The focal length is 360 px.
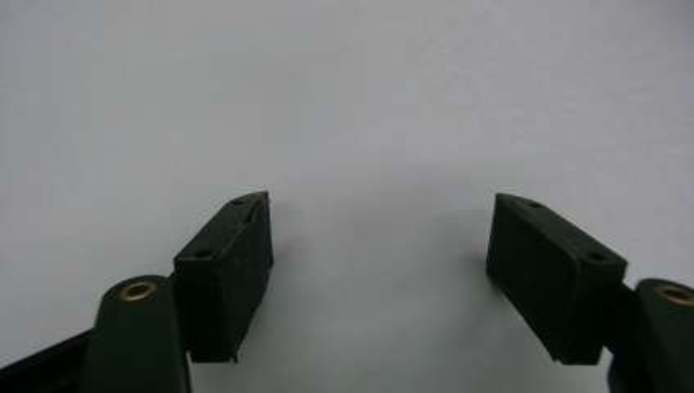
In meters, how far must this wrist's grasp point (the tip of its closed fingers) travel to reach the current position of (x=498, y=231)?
0.042

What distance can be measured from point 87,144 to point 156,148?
2.3 cm

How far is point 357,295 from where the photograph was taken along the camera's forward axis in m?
0.121

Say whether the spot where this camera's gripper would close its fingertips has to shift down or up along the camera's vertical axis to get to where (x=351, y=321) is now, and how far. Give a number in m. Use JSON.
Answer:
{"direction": "down", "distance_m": 0.033}

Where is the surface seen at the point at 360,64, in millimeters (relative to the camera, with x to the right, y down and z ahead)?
(9, -84, 226)

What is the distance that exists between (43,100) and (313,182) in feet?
0.367

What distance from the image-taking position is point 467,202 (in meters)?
0.163

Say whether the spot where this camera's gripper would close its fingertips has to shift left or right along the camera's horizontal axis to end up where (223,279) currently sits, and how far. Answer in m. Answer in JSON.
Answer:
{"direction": "left", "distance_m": 0.033}

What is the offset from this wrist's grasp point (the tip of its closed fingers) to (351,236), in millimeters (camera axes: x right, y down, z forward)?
(-8, 8, 21)

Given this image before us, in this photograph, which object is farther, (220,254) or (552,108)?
(552,108)

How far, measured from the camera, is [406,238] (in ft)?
0.460

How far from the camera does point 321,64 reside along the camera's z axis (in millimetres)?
214

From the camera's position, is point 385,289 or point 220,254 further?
point 385,289

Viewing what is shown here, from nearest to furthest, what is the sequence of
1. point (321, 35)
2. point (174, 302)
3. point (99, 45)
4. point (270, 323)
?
point (174, 302) → point (270, 323) → point (99, 45) → point (321, 35)

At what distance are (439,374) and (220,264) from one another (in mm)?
78

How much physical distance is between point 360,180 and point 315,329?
6.7 centimetres

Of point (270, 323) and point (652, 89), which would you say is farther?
point (652, 89)

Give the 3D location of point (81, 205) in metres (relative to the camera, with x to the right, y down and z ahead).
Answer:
(-0.095, 0.003, 0.126)

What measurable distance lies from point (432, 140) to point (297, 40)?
0.112 meters

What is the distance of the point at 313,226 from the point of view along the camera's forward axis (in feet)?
0.436

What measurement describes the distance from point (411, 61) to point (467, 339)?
0.571ft

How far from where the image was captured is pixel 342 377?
106 millimetres

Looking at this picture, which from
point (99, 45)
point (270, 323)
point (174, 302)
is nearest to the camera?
point (174, 302)

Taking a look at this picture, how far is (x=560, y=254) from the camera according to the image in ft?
0.258

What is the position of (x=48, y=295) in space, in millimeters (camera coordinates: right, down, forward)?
(-100, 33, 117)

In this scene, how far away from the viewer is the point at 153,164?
5.24 inches

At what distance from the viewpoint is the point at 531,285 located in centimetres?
8.8
